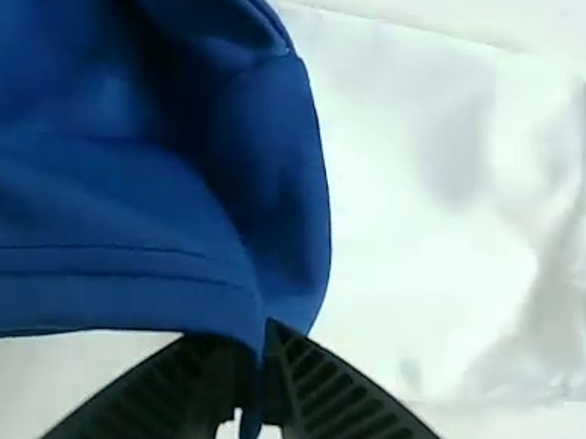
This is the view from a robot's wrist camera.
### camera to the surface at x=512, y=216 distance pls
0.255m

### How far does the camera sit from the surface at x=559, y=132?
0.258m

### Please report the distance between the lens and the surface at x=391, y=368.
0.234m

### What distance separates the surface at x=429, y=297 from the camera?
0.241m

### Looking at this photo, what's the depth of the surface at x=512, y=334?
0.251m

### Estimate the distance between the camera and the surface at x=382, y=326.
0.232m

